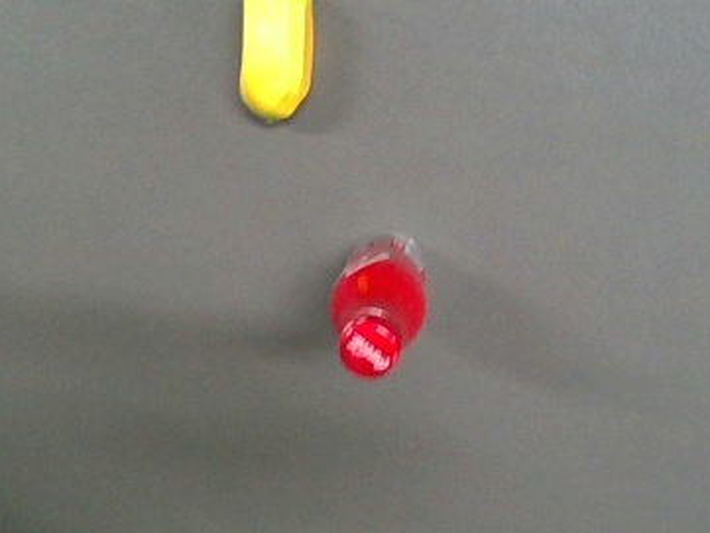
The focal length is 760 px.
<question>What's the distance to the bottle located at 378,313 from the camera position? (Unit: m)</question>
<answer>The bottle located at 378,313 has a depth from the camera of 0.345 meters.</answer>
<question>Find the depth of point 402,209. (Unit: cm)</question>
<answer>The depth of point 402,209 is 50.2 centimeters.</answer>
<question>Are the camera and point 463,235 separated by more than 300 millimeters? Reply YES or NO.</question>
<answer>YES</answer>
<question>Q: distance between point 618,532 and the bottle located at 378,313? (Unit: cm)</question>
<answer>The vector from point 618,532 to the bottle located at 378,313 has a length of 31.4 centimeters.</answer>
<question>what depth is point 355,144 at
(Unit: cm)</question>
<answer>In camera coordinates, point 355,144 has a depth of 49.7 centimeters.</answer>
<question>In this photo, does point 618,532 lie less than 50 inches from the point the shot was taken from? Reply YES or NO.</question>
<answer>YES</answer>
